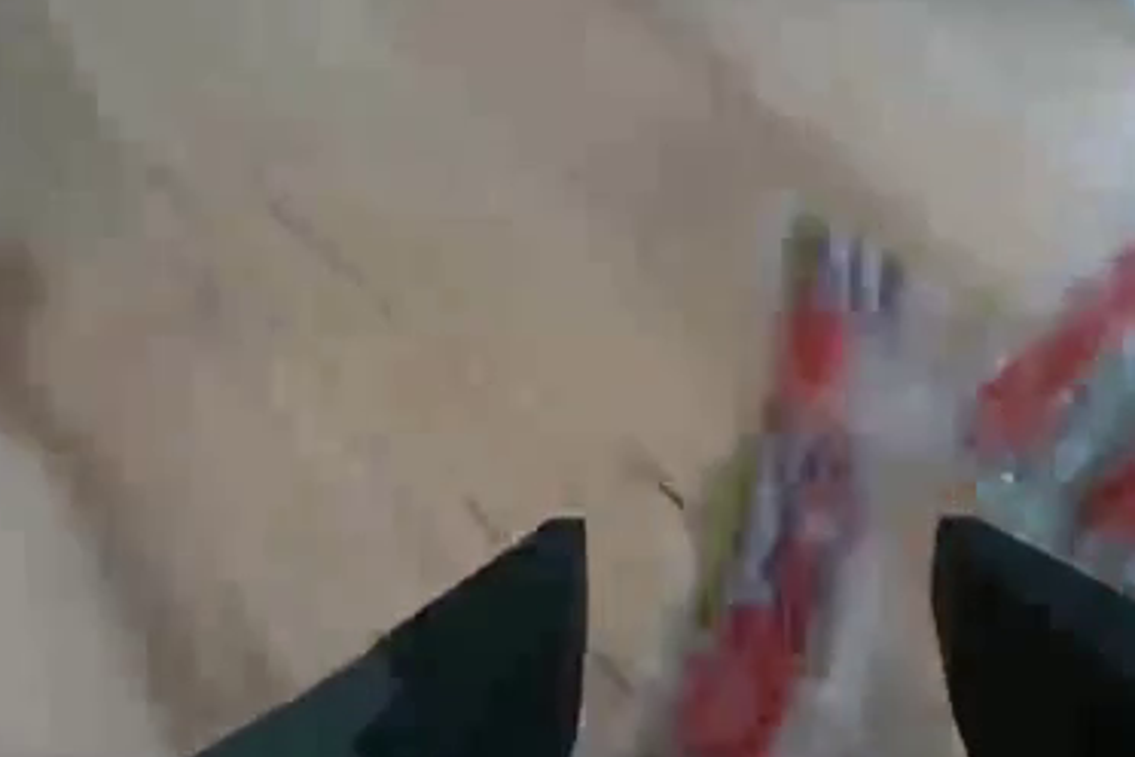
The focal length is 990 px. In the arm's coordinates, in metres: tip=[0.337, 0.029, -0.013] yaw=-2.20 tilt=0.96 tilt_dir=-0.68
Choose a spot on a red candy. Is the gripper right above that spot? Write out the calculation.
Red candy: pixel (770, 581)
Spot straight below the gripper: (768, 601)
Gap right in the image ≈ 0.000 m
Gap up in the image ≈ 0.003 m
Image right, in the arm's axes = (cos(yaw), sin(yaw)) = (cos(-2.20), sin(-2.20)) = (-0.589, -0.808)
Image up, in the arm's axes = (-sin(yaw), cos(yaw)) = (0.808, -0.589)
Move = gap right × image right + gap up × image up = 0.000 × (-0.589, -0.808) + 0.003 × (0.808, -0.589) = (0.002, -0.002) m
Goal = tip + move = (0.337, 0.029) + (0.002, -0.002) = (0.339, 0.027) m
Length of the move = √(0.002² + (-0.002)²) = 0.003 m
Lined up (within 0.02 m)? 0.003 < 0.02, so yes
